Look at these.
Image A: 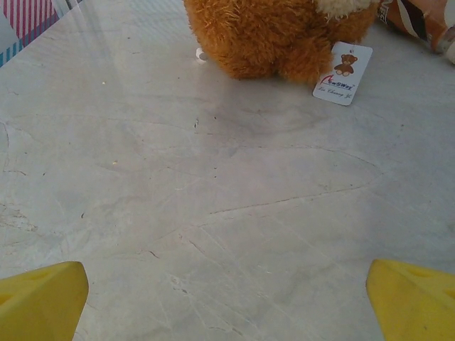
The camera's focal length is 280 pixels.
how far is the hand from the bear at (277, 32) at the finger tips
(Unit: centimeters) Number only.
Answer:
19.1
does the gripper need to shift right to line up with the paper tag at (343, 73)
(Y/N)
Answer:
Y.
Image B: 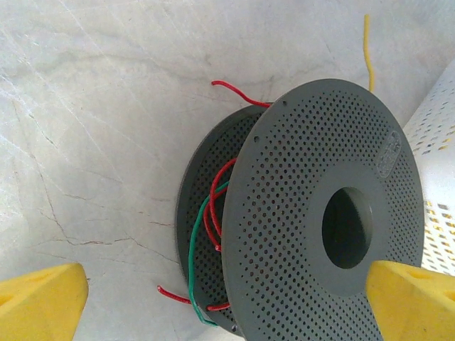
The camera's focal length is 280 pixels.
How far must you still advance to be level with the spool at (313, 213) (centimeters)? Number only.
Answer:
7.1
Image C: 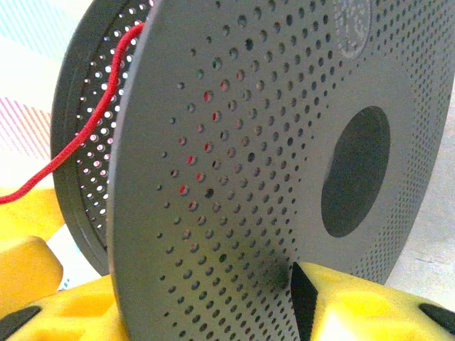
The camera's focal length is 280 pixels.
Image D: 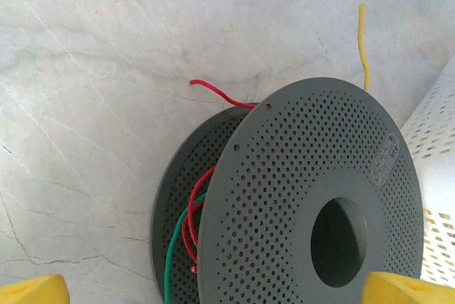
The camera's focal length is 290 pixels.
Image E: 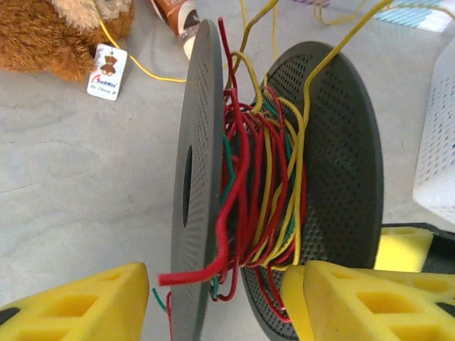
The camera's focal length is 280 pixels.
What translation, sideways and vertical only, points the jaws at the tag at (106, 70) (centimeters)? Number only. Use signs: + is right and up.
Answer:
[-12.6, 3.9]
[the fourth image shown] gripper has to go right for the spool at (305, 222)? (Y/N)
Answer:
Y.
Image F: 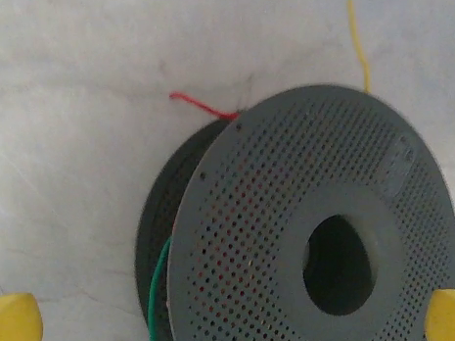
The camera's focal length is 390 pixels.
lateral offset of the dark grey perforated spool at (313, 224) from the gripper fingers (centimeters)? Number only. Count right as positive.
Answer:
4.3
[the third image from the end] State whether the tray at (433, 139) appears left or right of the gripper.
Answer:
right
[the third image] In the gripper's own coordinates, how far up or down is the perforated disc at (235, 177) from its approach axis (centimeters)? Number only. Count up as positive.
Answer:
4.0
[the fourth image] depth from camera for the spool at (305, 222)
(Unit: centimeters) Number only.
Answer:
16.1
